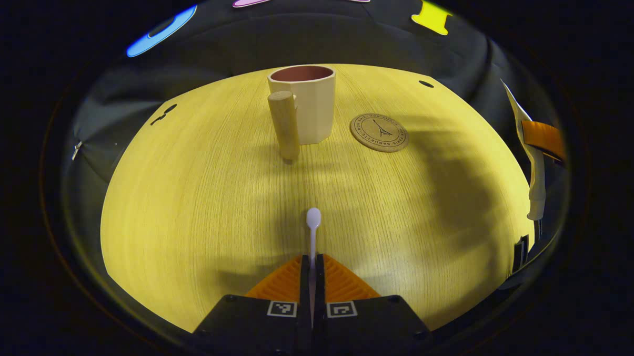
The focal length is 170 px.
How far away from the viewer does the point at [196, 254] sit in centimeters?
=> 14.2
How far into the scene is the point at [248, 298], counting from the camera in centimeters?
=> 6.1
depth check: the point at [288, 104] vs the point at [199, 225], which is farther
=> point at [199, 225]
How much larger is the depth of the point at [222, 140] than that of the point at [270, 195] in centimeters?
=> 5.4
Distance between the point at [222, 140] and the point at [196, 254] please
I need it in centimeters.
=> 19.8
Any idea how far the point at [303, 191] is from the point at [270, 195] in centimeters?
=> 3.9
